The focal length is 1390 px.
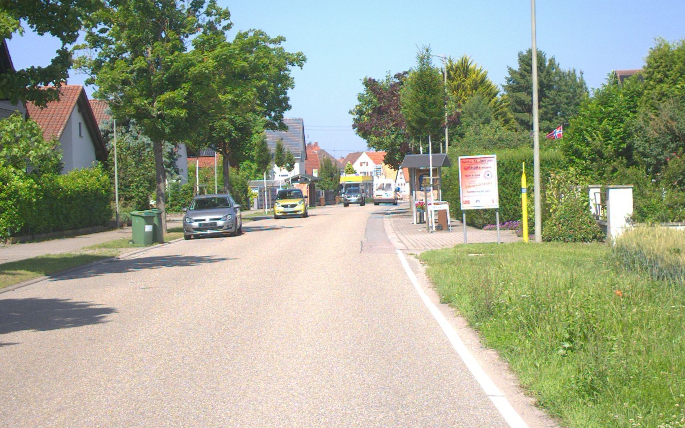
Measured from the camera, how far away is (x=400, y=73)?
7737 centimetres

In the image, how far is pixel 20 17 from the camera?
23.3 metres

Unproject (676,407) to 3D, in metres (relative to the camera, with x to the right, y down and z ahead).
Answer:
(2.03, 1.17, 8.43)

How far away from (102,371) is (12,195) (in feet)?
108

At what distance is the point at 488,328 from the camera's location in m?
14.6

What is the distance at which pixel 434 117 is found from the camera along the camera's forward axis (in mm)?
45986

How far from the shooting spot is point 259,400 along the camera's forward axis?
9.98m

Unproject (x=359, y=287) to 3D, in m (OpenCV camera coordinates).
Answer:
(0.26, 1.14, 21.56)

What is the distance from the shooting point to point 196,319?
53.1 feet

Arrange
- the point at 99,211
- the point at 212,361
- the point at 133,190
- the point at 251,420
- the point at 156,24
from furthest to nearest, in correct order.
the point at 133,190 > the point at 99,211 > the point at 156,24 > the point at 212,361 > the point at 251,420

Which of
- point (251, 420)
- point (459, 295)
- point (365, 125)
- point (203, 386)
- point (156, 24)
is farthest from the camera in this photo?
point (365, 125)

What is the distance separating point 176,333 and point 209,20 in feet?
113

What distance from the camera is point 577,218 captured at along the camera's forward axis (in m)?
33.5

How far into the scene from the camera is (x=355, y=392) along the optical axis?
1052cm

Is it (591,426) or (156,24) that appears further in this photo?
(156,24)

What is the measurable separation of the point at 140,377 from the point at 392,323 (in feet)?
17.0

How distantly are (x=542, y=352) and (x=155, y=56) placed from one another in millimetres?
40918

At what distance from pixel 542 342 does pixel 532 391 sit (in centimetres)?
217

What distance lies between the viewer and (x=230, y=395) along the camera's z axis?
10.2 m

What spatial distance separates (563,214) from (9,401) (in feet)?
90.3

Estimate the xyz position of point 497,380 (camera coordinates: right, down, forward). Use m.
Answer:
(1.26, 1.34, 11.25)

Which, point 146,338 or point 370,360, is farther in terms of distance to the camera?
point 146,338

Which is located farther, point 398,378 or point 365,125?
point 365,125
